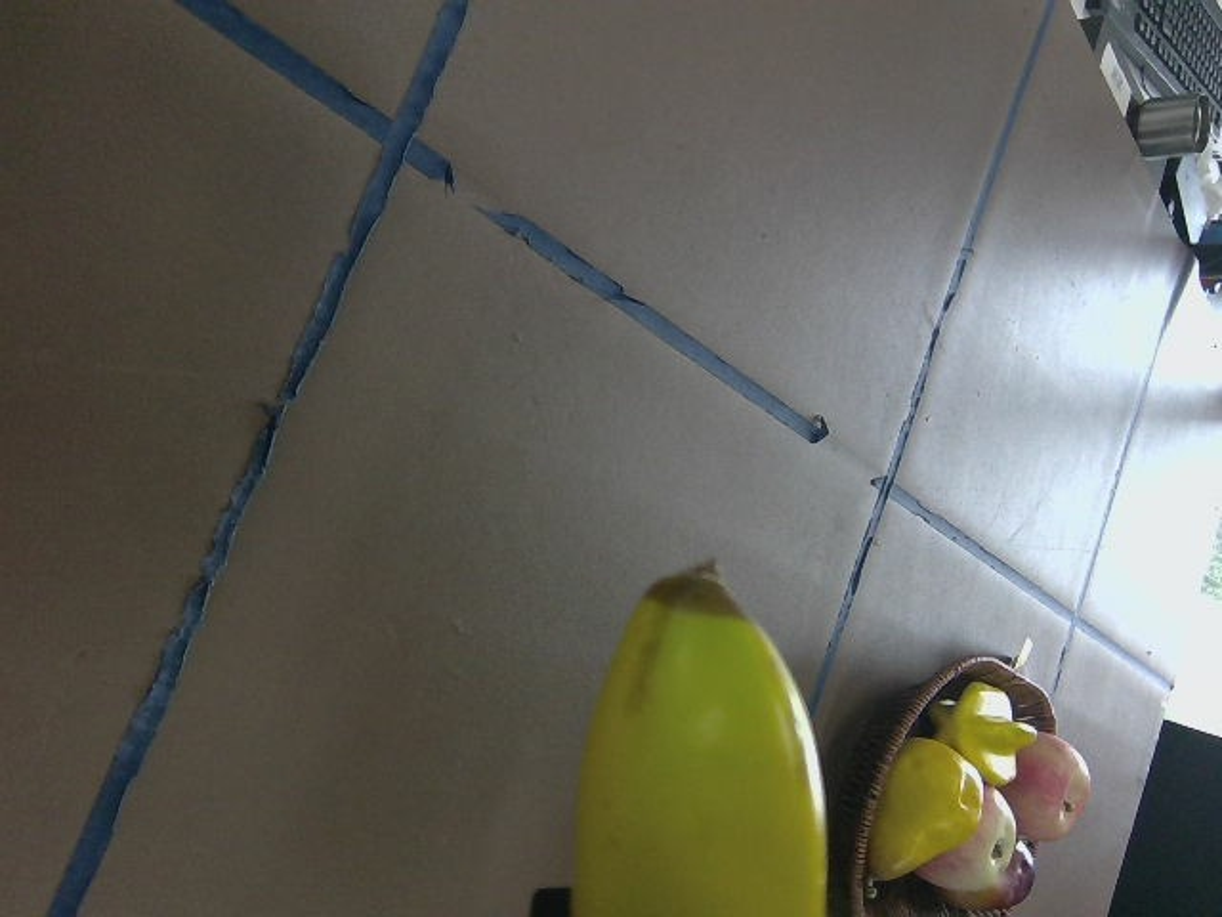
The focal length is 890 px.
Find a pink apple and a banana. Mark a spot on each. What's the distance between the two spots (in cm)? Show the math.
Pink apple: pixel (1051, 791), depth: about 67.3 cm
Banana: pixel (701, 820), depth: about 14.0 cm
Offset across the image: about 37.3 cm
Depth offset = 67.3 - 14.0 = 53.3 cm
Straight-line distance = sqrt(offset across the image^2 + depth offset^2) = sqrt(37.3^2 + 53.3^2) = 65.1 cm
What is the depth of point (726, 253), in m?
0.454
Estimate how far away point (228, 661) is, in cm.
31.3
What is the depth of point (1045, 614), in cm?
80.6
